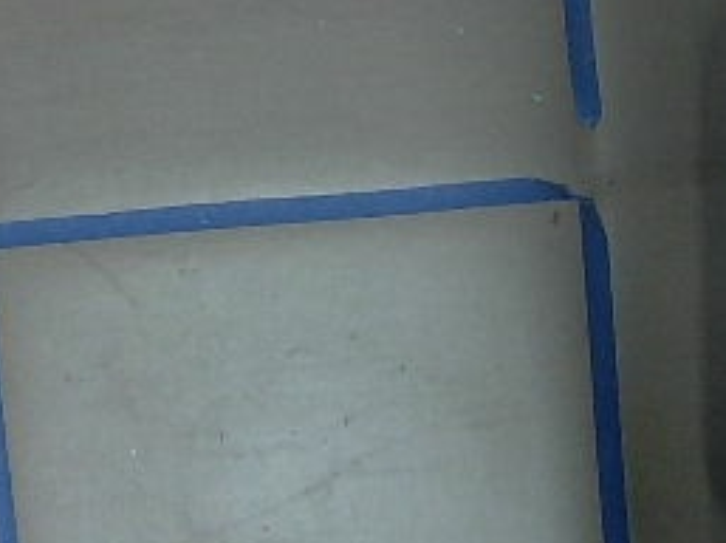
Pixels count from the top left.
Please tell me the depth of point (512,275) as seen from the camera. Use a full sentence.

Looking through the camera, point (512,275) is about 50.2 cm away.

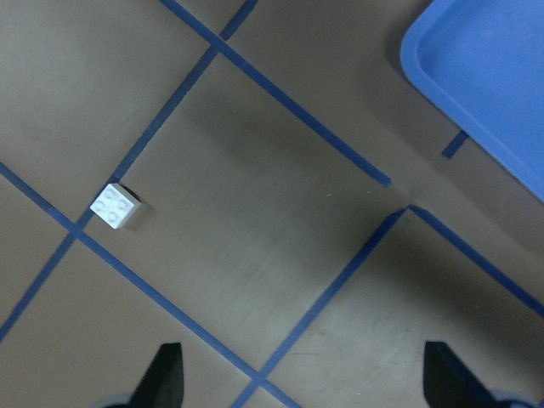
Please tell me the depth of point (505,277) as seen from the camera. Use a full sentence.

Looking through the camera, point (505,277) is about 38.7 cm away.

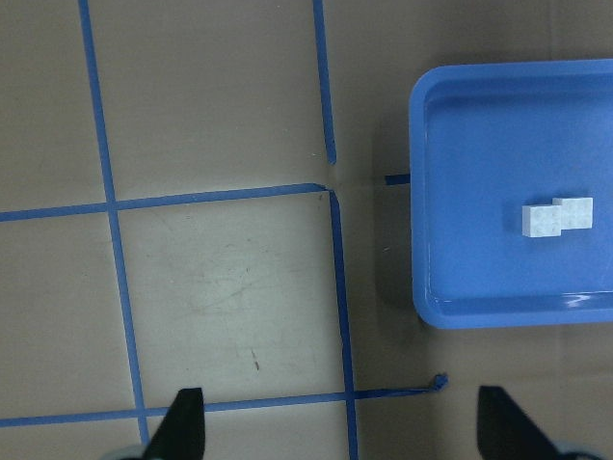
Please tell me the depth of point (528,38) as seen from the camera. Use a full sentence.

Looking through the camera, point (528,38) is about 46.1 cm away.

